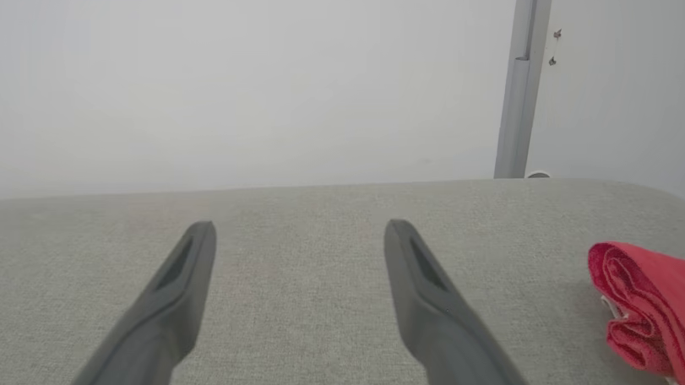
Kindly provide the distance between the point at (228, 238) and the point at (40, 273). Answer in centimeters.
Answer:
16.5 cm
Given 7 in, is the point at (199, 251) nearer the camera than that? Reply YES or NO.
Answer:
YES
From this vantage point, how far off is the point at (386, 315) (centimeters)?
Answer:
29.1 cm
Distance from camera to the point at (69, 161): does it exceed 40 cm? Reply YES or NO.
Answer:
YES
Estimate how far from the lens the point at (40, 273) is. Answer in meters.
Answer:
0.338 m
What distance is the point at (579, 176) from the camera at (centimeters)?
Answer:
75.6 cm
